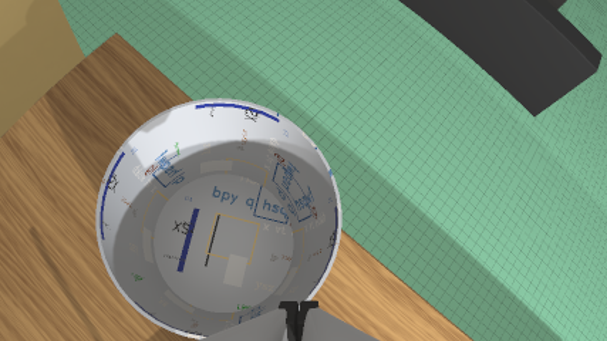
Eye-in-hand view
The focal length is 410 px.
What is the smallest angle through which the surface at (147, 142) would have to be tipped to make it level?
~88 degrees
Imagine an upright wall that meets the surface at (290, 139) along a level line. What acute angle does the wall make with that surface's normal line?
~88 degrees
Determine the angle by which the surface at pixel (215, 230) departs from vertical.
~90 degrees
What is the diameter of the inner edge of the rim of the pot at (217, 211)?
~12 cm
